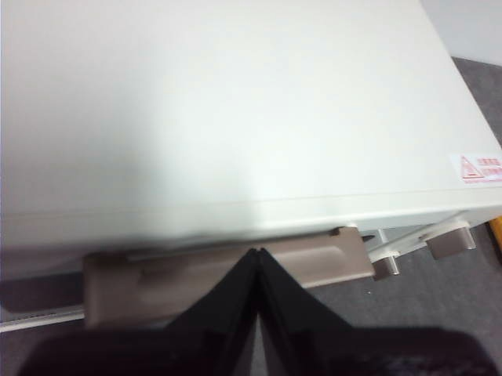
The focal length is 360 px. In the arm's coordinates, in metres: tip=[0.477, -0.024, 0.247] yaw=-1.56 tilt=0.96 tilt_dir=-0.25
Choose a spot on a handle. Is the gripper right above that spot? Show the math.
Handle: pixel (182, 281)
Where the gripper would land: (237, 293)
Error right in the picture ~ -0.021 m
Error up in the picture ~ 0.005 m
Picture right, in the arm's axes = (cos(yaw), sin(yaw)) = (cos(-1.56), sin(-1.56)) = (0.011, -1.000)
Picture up, in the arm's axes = (-sin(yaw), cos(yaw)) = (1.000, 0.011)
Move = error right * picture right + error up * picture up = -0.021 * (0.011, -1.000) + 0.005 * (1.000, 0.011) = (0.005, 0.021) m
Goal = tip + move = (0.477, -0.024) + (0.005, 0.021) = (0.482, -0.003) m
Distance to move = sqrt(0.005**2 + 0.021**2) = 0.022 m
Lined up (within 0.02 m)? 0.022 >= 0.02, so no
